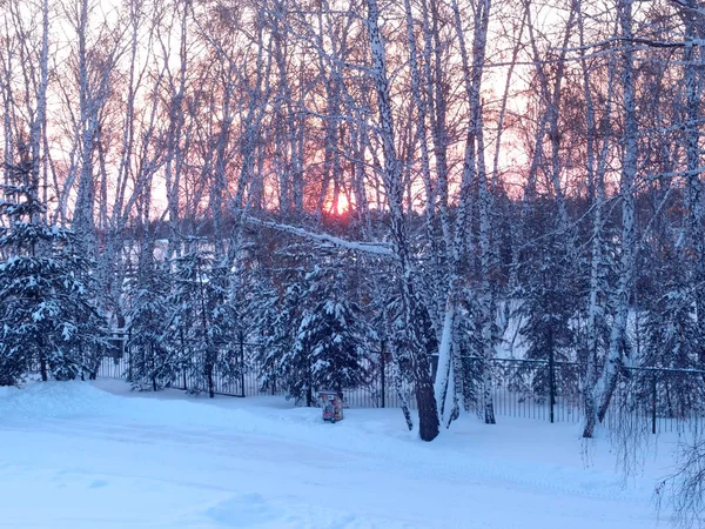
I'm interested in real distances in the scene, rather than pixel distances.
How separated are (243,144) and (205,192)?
41.9 feet

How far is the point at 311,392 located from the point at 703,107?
440 inches

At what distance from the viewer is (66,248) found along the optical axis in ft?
67.1

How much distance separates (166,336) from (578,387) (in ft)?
35.2

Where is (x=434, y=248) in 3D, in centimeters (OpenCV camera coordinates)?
(156, -30, 1462)

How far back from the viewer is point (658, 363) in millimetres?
15633

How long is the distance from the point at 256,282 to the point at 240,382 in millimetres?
2820

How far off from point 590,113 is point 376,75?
3844mm

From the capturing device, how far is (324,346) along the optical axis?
17094mm

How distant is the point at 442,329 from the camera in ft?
49.4

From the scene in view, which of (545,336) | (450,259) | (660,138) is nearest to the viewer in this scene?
(660,138)

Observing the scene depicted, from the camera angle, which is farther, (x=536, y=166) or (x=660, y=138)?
(x=536, y=166)

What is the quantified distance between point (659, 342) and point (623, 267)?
10.4 feet

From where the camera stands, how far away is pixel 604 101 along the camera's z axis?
1202 cm

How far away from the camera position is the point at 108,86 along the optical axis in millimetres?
26922

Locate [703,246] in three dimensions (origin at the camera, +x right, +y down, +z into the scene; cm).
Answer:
(421, -22, 916)

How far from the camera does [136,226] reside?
35.8 meters

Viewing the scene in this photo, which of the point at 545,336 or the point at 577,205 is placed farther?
the point at 545,336

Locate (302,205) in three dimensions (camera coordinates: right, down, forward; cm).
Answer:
(-127, -151, 1938)

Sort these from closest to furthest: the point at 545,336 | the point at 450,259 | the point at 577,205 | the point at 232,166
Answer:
the point at 450,259
the point at 577,205
the point at 545,336
the point at 232,166

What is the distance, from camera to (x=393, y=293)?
1875cm

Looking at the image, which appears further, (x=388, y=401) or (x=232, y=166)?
(x=232, y=166)

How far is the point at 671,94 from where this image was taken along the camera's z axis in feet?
37.1
